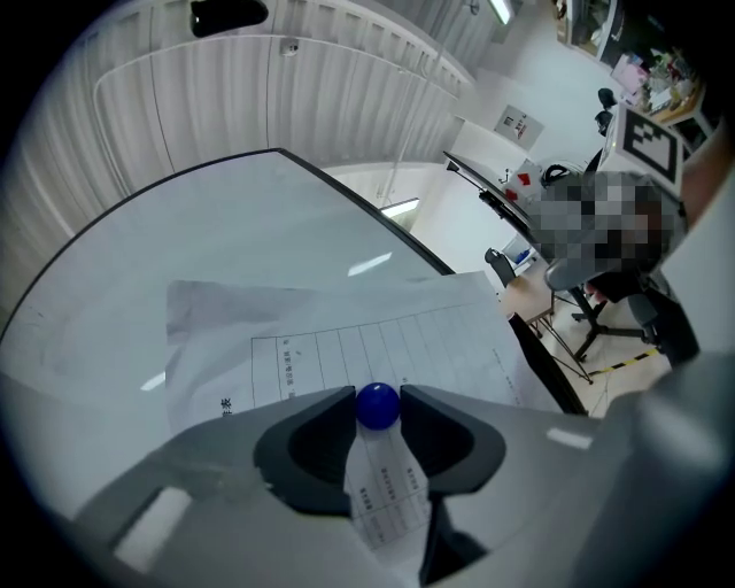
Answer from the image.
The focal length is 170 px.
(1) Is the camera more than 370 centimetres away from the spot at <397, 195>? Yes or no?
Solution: no
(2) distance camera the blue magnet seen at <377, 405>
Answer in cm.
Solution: 9.7 centimetres
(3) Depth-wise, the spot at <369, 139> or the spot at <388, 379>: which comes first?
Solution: the spot at <388, 379>
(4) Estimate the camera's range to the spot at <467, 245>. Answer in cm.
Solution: 292.2 centimetres
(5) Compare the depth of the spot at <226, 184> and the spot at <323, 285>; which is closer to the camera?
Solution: the spot at <323, 285>
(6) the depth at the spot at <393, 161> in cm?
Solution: 187.5 centimetres
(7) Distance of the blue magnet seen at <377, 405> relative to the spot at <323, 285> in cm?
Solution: 9.8 centimetres
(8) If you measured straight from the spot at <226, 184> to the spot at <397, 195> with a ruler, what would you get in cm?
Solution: 302.9 centimetres
